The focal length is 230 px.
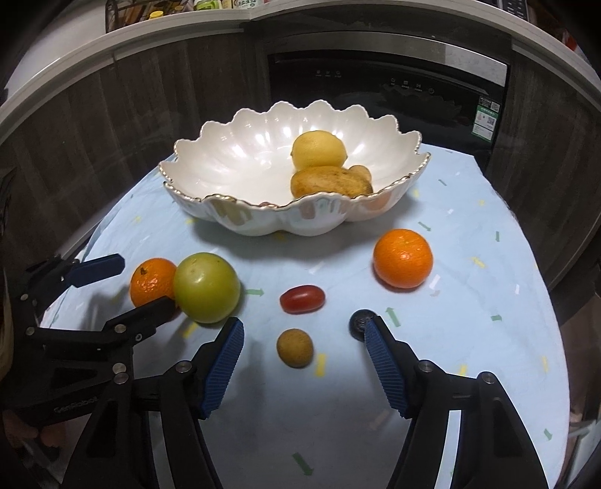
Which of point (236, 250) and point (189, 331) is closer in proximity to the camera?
point (189, 331)

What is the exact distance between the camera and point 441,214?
216mm

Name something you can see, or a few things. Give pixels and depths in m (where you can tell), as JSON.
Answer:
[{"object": "small tan fruit", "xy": [295, 347], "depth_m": 0.123}, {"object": "white scalloped bowl", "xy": [210, 161], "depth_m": 0.262}, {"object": "brown fruit", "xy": [330, 182], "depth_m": 0.193}, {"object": "green fruit", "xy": [206, 288], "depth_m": 0.131}, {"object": "dark berry", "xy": [359, 324]}, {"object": "black built-in appliance", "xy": [394, 82], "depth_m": 0.346}]

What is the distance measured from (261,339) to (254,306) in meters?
0.027

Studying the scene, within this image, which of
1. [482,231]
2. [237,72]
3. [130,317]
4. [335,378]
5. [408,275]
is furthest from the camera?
[237,72]

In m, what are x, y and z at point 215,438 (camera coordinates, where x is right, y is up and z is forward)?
(-0.052, -0.105, 0.098)

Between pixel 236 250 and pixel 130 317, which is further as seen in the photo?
pixel 236 250

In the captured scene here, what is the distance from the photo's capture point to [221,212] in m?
0.144

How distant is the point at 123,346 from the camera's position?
0.084m

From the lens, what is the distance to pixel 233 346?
0.101 meters

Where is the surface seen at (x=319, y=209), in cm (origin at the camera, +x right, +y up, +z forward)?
(1.0, 3.0, 13.6)

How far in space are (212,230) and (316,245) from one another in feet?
0.340

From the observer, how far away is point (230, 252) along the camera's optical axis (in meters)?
0.196

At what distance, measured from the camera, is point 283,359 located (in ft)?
0.408

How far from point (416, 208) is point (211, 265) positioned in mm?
206

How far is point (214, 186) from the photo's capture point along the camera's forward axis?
0.807 ft

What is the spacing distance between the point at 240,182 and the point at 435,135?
0.400m

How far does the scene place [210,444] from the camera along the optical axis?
9.5 cm
